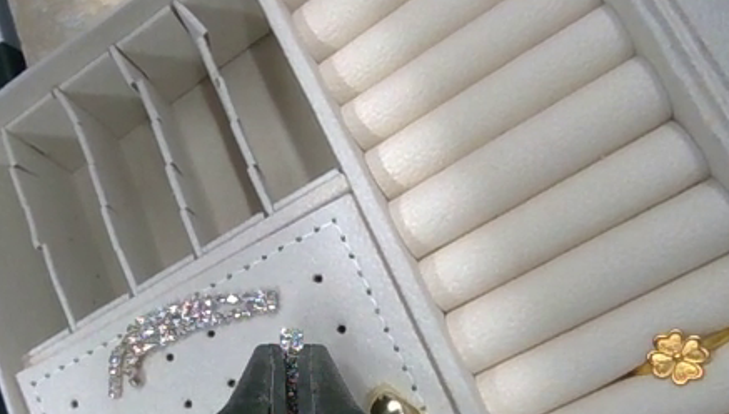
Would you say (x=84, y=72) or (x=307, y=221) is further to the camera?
(x=84, y=72)

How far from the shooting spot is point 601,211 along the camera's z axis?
15.0cm

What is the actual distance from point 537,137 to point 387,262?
40mm

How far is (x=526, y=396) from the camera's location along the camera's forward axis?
148 millimetres

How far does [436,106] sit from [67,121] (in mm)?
102

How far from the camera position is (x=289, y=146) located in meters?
0.199

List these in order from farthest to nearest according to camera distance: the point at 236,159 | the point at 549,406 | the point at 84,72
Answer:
the point at 236,159, the point at 84,72, the point at 549,406

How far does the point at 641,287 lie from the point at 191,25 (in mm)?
119

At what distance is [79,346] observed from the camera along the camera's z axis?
16.9 cm

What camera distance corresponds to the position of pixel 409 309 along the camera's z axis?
154 mm

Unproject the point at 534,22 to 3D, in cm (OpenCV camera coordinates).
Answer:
(3.5, -3.8, 16.1)

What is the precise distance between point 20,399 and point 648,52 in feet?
0.528

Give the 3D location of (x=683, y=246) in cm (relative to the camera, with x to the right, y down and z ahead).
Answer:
(6.0, 0.8, 14.4)

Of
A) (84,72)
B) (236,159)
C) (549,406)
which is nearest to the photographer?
(549,406)

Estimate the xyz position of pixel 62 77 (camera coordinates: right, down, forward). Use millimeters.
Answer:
(-78, -33, 184)

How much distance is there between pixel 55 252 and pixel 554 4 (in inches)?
5.25

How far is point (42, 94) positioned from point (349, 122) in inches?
3.23

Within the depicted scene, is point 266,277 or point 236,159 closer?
point 266,277

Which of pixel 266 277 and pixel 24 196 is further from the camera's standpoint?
pixel 24 196

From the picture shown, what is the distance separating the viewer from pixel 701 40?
13.9cm

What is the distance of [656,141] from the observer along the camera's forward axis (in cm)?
14.9

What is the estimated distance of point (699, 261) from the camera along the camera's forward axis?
14.3cm

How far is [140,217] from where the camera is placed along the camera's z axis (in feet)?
0.656
